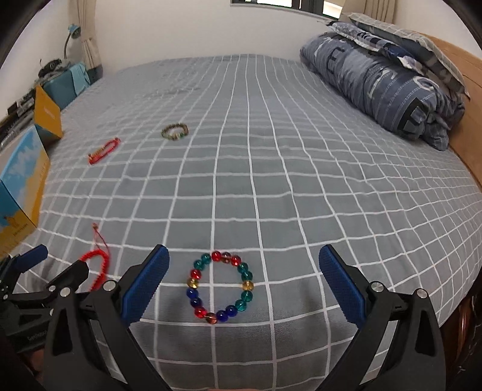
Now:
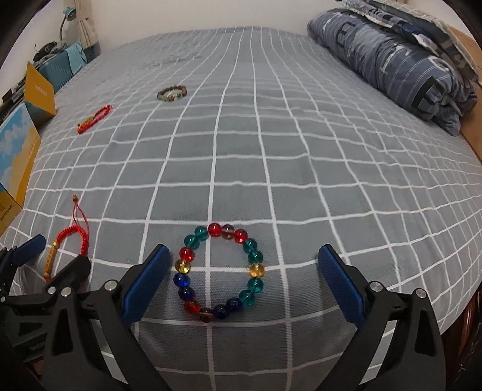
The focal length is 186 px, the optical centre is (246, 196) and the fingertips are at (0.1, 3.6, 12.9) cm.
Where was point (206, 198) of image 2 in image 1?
[209, 232]
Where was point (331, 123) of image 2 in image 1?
[314, 159]
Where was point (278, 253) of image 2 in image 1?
[264, 273]
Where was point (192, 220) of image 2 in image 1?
[198, 248]
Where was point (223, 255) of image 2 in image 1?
[222, 274]
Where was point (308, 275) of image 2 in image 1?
[287, 289]
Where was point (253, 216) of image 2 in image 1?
[245, 245]
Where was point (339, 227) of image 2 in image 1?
[314, 252]
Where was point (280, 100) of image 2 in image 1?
[270, 139]
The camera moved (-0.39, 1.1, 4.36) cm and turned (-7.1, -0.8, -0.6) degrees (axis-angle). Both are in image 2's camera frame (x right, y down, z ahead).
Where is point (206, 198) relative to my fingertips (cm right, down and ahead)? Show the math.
Same point in image 1: (209, 232)
Lens distortion: small
With the camera's turn undone = (209, 232) rotated by (7.1, 0.8, 0.6) degrees = (212, 208)
Parallax in y = 208 - 198 = 10 px
Pixels from centre = 208 - 196 = 12 px
Depth = (focal length × move down - pixels from centre × move ahead) / parallax = (186 × 1.1 - 12 × 4.36) / 10 = (204.6 - 52.32) / 10 = 152.28 / 10 = 15.2 cm
Right of the camera = (x - centre x) × depth / focal length = (206 - 246) × 15.2 / 186 = -3.3 cm
Down from the camera = (y - centre y) × depth / focal length = (198 - 196) × 15.2 / 186 = 0.2 cm
From the fingertips = (right, down, depth) - fingertips = (-3.3, 0.2, 15.2) - (0.1, 3.6, 12.9) = (-3.4, -3.4, 2.3) cm
Would the fingertips close on that exact spot? no
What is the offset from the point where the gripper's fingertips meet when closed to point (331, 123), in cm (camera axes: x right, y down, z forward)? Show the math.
Same point in image 1: (314, 159)
Lens distortion: too large to triangulate
Depth by eye ≈ 23.1 cm
Right of the camera ≈ 12.1 cm
Down from the camera ≈ -10.4 cm
From the fingertips = (right, down, depth) - fingertips = (12.1, -10.4, 23.1) - (0.1, 3.6, 12.9) = (12.0, -14.0, 10.2) cm
Would the fingertips close on that exact spot? no
